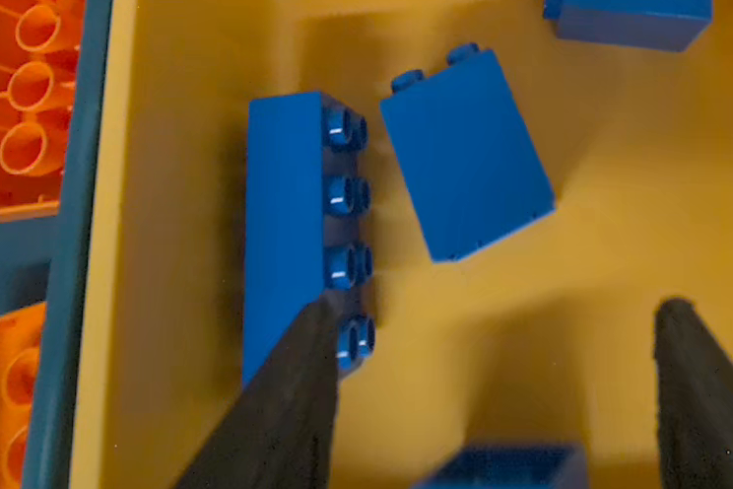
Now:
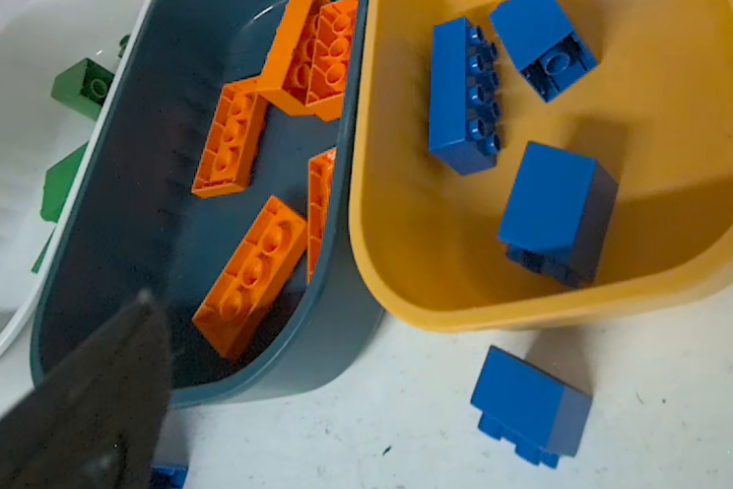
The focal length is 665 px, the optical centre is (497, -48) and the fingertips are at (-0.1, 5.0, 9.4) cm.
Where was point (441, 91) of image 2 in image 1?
[267, 243]
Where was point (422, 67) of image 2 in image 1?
[226, 182]
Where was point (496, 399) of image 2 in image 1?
out of view
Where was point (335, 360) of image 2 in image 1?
out of view
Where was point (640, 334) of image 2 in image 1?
out of view
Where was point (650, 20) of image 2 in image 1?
[649, 119]
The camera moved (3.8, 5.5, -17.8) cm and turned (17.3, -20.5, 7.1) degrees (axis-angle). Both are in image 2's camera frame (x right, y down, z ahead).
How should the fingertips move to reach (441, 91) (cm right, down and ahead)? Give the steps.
In image 1: (267, 243)
Lens distortion: small
Corrected for the turn = (267, 243) rotated by (-17.3, 20.5, -7.1) degrees = (550, 521)
Parallax in y = 521 − 91 = 430 px
Pixels from centre = 521 − (-48) = 569 px
Depth = (focal length × move down − pixels from centre × move ahead) ÷ parallax = (665 × 5.5 − 569 × (-17.8)) ÷ 430 = (3657.5 − (-10128.2)) ÷ 430 = 13785.7 ÷ 430 = 32.1 cm
Right of the camera ≈ -2.7 cm
Down from the camera ≈ 6.3 cm
Offset = (right, down, depth) − fingertips = (-2.7, 6.3, 32.1) − (-0.1, 5.0, 9.4) = (-2.6, 1.3, 22.7) cm
Between the fingers? no
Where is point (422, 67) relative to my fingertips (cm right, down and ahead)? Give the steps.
In image 1: (226, 182)
Lens distortion: small
Corrected for the turn = (226, 182) rotated by (-17.3, 20.5, -7.1) degrees = (502, 435)
Parallax in y = 435 − 67 = 368 px
Pixels from centre = 435 − (-48) = 483 px
Depth = (focal length × move down − pixels from centre × move ahead) ÷ parallax = (665 × 5.5 − 483 × (-17.8)) ÷ 368 = (3657.5 − (-8597.4)) ÷ 368 = 12254.9 ÷ 368 = 33.3 cm
Right of the camera ≈ -3.8 cm
Down from the camera ≈ 5.4 cm
Offset = (right, down, depth) − fingertips = (-3.8, 5.4, 33.3) − (-0.1, 5.0, 9.4) = (-3.7, 0.4, 23.9) cm
Between the fingers? no
